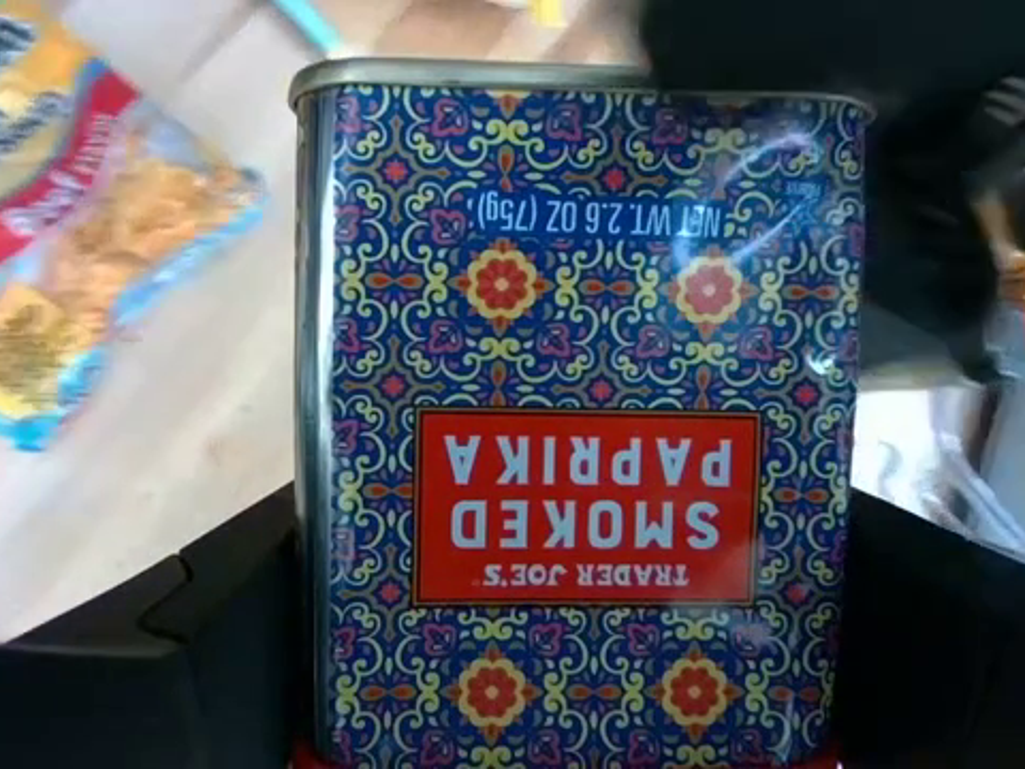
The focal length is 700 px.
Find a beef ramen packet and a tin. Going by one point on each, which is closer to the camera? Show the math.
Beef ramen packet: pixel (24, 199), depth ≈ 21.5 cm
Tin: pixel (579, 236), depth ≈ 7.1 cm
Comparison: 7.1 < 21.5
Answer: tin
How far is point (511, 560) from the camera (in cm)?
7.4
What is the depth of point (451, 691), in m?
0.074
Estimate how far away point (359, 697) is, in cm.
7.3
